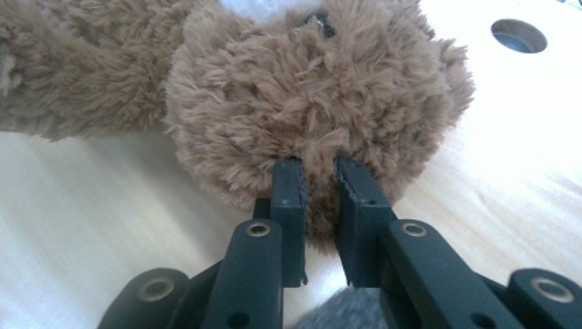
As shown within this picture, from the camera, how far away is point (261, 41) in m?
0.103

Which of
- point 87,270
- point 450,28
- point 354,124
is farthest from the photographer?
point 450,28

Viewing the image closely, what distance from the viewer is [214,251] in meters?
0.168

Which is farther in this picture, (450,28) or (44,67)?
(450,28)

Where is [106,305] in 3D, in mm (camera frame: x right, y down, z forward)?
(-95, 73, 153)

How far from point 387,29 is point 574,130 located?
0.219 m

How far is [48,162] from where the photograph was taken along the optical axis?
0.632ft

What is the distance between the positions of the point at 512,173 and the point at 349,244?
0.182 m

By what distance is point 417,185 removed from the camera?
195mm

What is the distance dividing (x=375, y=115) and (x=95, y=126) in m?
0.154

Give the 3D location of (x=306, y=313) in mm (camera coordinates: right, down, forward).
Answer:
(8, 78, 154)

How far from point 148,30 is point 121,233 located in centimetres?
11.5

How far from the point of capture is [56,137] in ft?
0.534

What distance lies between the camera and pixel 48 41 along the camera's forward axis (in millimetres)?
132

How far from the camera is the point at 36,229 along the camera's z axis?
0.171 meters

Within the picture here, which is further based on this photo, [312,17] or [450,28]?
[450,28]

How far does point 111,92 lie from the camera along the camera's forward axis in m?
0.162

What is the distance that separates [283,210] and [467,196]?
164 millimetres

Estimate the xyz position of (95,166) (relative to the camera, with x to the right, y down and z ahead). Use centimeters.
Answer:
(-12.7, 0.2, 19.3)

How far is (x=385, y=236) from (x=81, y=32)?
0.168 meters

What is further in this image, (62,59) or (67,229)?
(67,229)

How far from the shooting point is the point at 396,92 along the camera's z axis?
10.0cm

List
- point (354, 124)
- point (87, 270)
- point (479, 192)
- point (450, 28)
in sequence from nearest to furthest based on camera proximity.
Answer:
point (354, 124) → point (87, 270) → point (479, 192) → point (450, 28)
